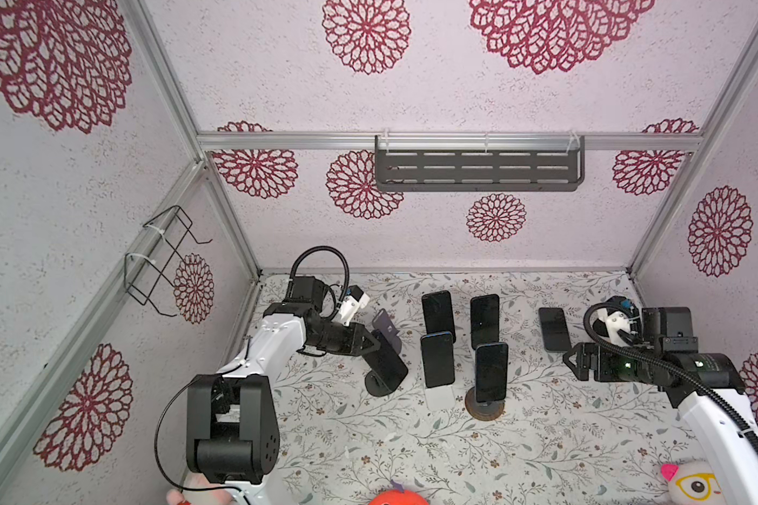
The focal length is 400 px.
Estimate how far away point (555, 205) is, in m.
1.12
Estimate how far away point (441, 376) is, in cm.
92.3
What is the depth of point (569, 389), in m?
0.99
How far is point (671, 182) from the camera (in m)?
1.05
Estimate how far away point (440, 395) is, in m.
0.97
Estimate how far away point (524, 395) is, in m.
0.97
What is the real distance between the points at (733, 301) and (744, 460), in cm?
59.1
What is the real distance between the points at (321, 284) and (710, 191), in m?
0.93
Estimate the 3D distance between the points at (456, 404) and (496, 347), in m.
0.19
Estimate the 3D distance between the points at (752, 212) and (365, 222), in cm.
91.4
